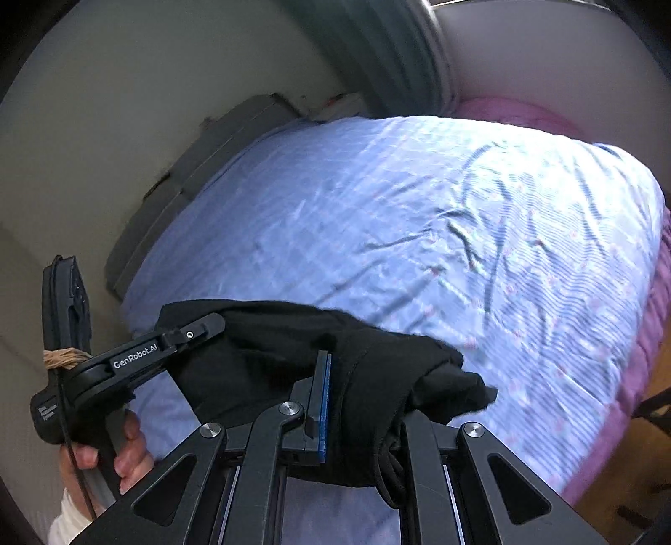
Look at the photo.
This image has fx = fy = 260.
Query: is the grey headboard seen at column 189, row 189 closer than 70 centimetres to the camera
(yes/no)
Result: No
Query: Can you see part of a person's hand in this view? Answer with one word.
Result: Yes
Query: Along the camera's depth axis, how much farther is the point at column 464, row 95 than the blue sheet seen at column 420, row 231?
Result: 67.6 centimetres
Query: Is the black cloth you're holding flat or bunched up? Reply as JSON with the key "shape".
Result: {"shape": "bunched up"}
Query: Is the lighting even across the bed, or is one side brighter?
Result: Uneven, brighter on the right
